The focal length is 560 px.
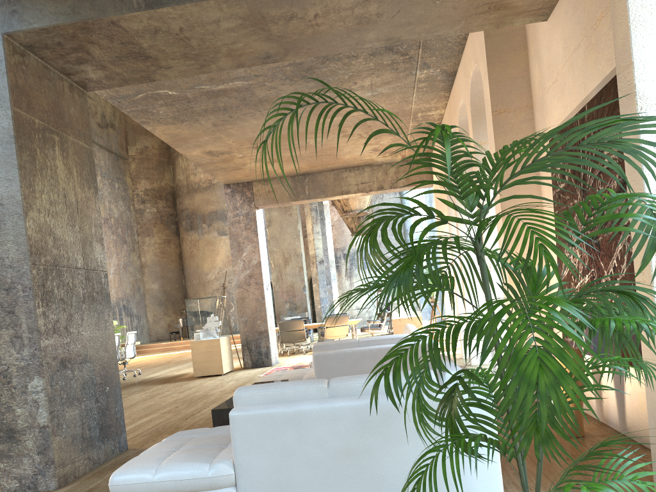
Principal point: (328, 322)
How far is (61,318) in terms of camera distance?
4.33 metres

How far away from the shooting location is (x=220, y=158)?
9.72 m

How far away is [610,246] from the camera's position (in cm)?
365

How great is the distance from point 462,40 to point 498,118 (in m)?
1.44

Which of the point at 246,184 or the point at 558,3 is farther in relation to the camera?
the point at 246,184

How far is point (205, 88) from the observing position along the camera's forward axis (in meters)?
6.70

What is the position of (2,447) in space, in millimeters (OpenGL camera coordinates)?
(-2361, -910, -4089)

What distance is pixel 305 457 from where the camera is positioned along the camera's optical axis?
2883 millimetres

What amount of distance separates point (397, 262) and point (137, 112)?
6492 millimetres

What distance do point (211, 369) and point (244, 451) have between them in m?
8.19

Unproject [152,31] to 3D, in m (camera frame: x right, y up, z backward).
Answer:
(-1.30, 2.14, -4.15)

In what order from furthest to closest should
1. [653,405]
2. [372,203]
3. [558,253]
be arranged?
[372,203] > [653,405] > [558,253]

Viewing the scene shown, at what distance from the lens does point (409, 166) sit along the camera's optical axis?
36.9ft

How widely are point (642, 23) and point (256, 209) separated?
32.1 feet

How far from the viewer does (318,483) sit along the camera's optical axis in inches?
113

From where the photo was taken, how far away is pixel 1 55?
3978 millimetres

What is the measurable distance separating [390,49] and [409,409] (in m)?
4.83

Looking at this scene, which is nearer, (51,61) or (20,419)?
(20,419)

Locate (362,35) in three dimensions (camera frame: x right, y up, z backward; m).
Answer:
(0.28, 2.32, -4.56)

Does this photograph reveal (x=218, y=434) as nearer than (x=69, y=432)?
Yes

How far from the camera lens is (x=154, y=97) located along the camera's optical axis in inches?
269

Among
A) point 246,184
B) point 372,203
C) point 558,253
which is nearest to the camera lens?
point 558,253

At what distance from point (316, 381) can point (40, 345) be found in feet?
7.35
